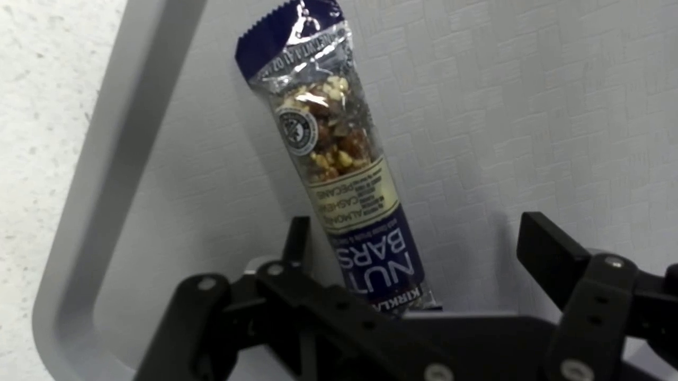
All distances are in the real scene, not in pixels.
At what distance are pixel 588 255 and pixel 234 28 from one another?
149mm

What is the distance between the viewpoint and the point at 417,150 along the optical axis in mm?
170

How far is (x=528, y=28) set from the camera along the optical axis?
0.153 metres

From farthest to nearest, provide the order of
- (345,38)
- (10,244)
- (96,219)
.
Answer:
(10,244), (96,219), (345,38)

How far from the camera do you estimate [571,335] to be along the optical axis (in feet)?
0.253

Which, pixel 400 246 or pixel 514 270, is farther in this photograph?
pixel 514 270

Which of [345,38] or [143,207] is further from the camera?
[143,207]

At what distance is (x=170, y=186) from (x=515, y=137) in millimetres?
155

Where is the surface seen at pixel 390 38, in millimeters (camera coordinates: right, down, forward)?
(19, -59, 154)

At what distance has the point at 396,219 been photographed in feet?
0.543

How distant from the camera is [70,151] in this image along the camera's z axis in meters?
0.173

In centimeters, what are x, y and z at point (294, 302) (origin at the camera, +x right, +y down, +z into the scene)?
(-1.2, 2.9, 9.6)

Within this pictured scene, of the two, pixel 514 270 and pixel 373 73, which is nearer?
pixel 373 73

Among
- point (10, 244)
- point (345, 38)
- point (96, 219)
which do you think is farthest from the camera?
point (10, 244)

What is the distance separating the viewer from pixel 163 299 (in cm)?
19.7

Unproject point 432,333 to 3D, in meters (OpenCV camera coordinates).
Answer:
(0.020, 0.034, 0.088)

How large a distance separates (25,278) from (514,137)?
24.7cm

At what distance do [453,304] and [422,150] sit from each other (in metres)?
0.084

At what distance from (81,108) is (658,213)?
264 millimetres

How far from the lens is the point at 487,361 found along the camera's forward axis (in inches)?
3.13

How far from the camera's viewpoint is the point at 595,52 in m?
0.156

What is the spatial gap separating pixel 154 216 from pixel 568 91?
0.626 feet

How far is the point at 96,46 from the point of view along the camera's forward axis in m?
0.158
